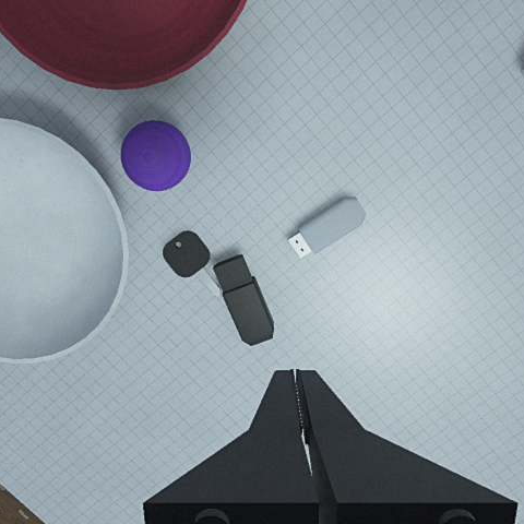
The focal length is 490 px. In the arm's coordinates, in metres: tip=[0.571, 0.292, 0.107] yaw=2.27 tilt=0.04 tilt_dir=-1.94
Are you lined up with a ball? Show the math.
Ball: at (155, 155)
Spot straight below the gripper: (278, 243)
Error right in the picture ≈ -0.067 m
Error up in the picture ≈ 0.057 m
Picture right, in the arm's axes = (cos(yaw), sin(yaw)) = (cos(2.27), sin(2.27)) = (-0.644, 0.765)
Picture up, in the arm's axes = (-sin(yaw), cos(yaw)) = (-0.765, -0.644)
Move = error right × picture right + error up × picture up = -0.067 × (-0.644, 0.765) + 0.057 × (-0.765, -0.644) = (0.000, -0.088) m
New position = tip + move = (0.571, 0.292) + (0.000, -0.088) = (0.571, 0.204) m
Length of the move = √(0.000² + (-0.088)²) = 0.088 m
Lined up (within 0.02 m)? 0.088 ≥ 0.02, so no
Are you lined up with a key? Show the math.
Key: at (190, 258)
Spot straight below the gripper: (278, 243)
Error right in the picture ≈ -0.057 m
Error up in the picture ≈ -0.008 m
Picture right, in the arm's axes = (cos(yaw), sin(yaw)) = (cos(2.27), sin(2.27)) = (-0.644, 0.765)
Picture up, in the arm's axes = (-sin(yaw), cos(yaw)) = (-0.765, -0.644)
Move = error right × picture right + error up × picture up = -0.057 × (-0.644, 0.765) + (-0.008) × (-0.765, -0.644) = (0.043, -0.038) m
New position = tip + move = (0.571, 0.292) + (0.043, -0.038) = (0.614, 0.254) m
Length of the move = √(0.043² + (-0.038)²) = 0.057 m
Lined up (within 0.02 m)? 0.057 ≥ 0.02, so no
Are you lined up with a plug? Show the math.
Plug: at (328, 226)
Spot straight below the gripper: (278, 243)
Error right in the picture ≈ 0.029 m
Error up in the picture ≈ 0.012 m
Picture right, in the arm's axes = (cos(yaw), sin(yaw)) = (cos(2.27), sin(2.27)) = (-0.644, 0.765)
Picture up, in the arm's axes = (-sin(yaw), cos(yaw)) = (-0.765, -0.644)
Move = error right × picture right + error up × picture up = 0.029 × (-0.644, 0.765) + 0.012 × (-0.765, -0.644) = (-0.028, 0.014) m
New position = tip + move = (0.571, 0.292) + (-0.028, 0.014) = (0.543, 0.306) m
Length of the move = √((-0.028)² + 0.014²) = 0.031 m
Lined up (within 0.02 m)? 0.031 ≥ 0.02, so no
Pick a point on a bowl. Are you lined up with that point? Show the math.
Bowl: at (7, 240)
Spot straight below the gripper: (278, 243)
Error right in the picture ≈ -0.174 m
Error up in the picture ≈ 0.004 m
Picture right, in the arm's axes = (cos(yaw), sin(yaw)) = (cos(2.27), sin(2.27)) = (-0.644, 0.765)
Picture up, in the arm's axes = (-sin(yaw), cos(yaw)) = (-0.765, -0.644)
Move = error right × picture right + error up × picture up = -0.174 × (-0.644, 0.765) + 0.004 × (-0.765, -0.644) = (0.109, -0.136) m
New position = tip + move = (0.571, 0.292) + (0.109, -0.136) = (0.680, 0.156) m
Length of the move = √(0.109² + (-0.136)²) = 0.174 m
Lined up (within 0.02 m)? 0.174 ≥ 0.02, so no
